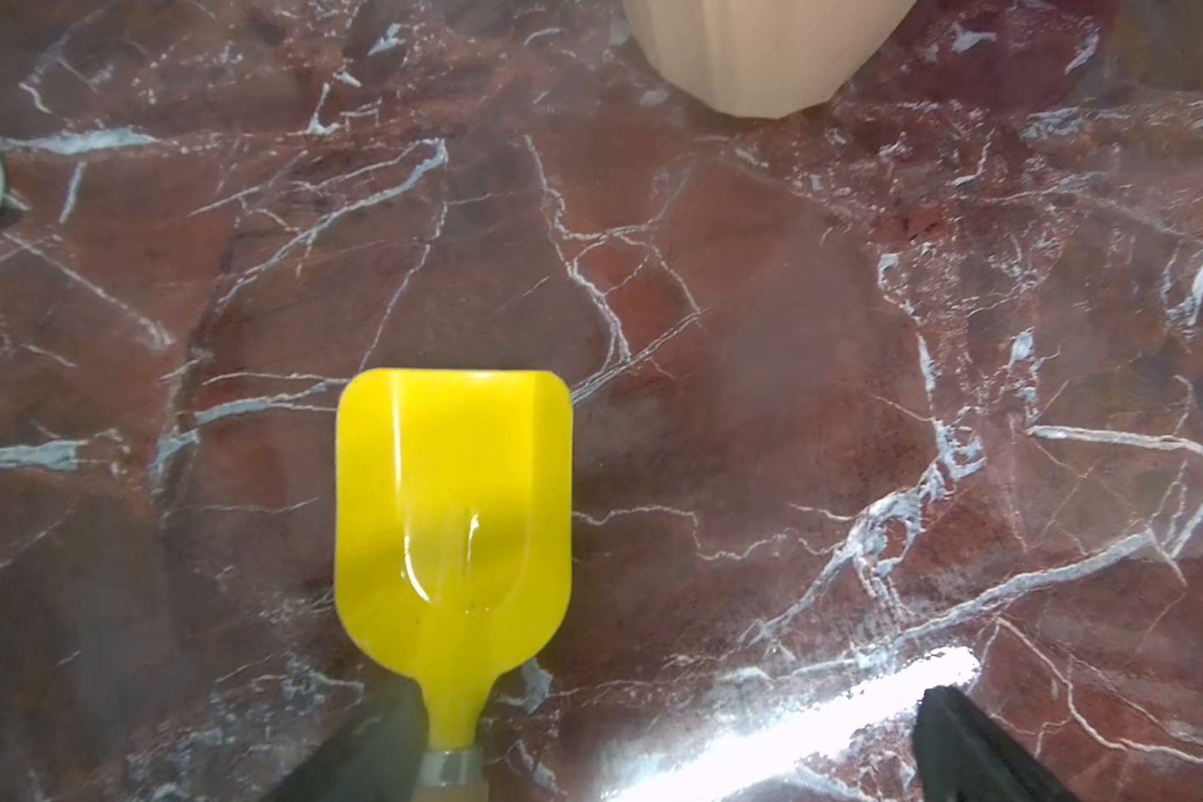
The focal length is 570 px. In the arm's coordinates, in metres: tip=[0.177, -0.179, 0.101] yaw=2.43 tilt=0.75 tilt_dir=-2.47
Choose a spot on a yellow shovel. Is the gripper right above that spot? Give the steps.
Yellow shovel: pixel (454, 444)
Spot straight below the gripper: (612, 636)
Offset right in the image ≈ -0.051 m
Offset up in the image ≈ 0.054 m
Image right, in the arm's axes = (cos(yaw), sin(yaw)) = (cos(2.43), sin(2.43)) = (-0.757, 0.653)
Image up, in the arm's axes = (-sin(yaw), cos(yaw)) = (-0.653, -0.757)
Move = offset right × image right + offset up × image up = -0.051 × (-0.757, 0.653) + 0.054 × (-0.653, -0.757) = (0.003, -0.074) m
New position = tip + move = (0.177, -0.179) + (0.003, -0.074) = (0.180, -0.253) m
Distance to move = √(0.003² + (-0.074)²) = 0.074 m
Lined up (within 0.02 m)? 0.074 ≥ 0.02, so no
